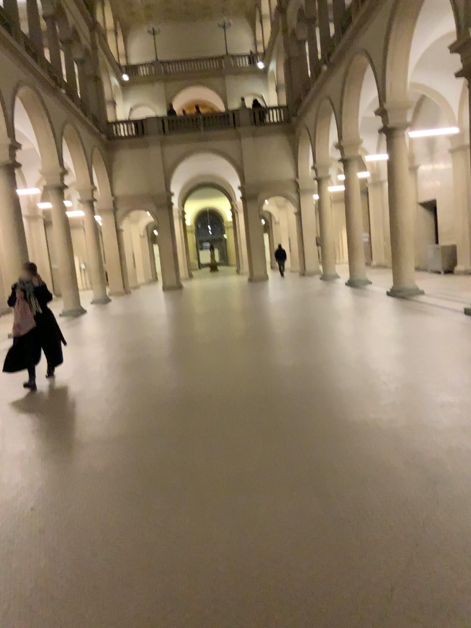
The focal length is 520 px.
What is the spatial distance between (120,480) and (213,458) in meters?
0.72

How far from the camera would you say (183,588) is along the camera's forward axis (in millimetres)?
2504

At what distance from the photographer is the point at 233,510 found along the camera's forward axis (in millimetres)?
3211

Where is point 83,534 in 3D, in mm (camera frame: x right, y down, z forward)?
(-894, 1349, 3088)

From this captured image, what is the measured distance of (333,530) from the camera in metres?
2.89

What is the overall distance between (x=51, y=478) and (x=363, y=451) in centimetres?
237

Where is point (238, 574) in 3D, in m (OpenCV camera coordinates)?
(0.02, 1.32, 2.57)

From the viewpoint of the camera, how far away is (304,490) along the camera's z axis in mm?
3377

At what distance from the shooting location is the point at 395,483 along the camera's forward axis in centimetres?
337

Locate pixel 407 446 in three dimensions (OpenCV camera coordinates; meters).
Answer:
(1.30, 1.05, 3.93)

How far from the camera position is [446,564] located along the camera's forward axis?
2508 millimetres

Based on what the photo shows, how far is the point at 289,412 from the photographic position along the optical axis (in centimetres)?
497

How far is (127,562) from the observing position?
277 cm

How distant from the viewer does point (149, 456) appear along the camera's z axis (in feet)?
13.8
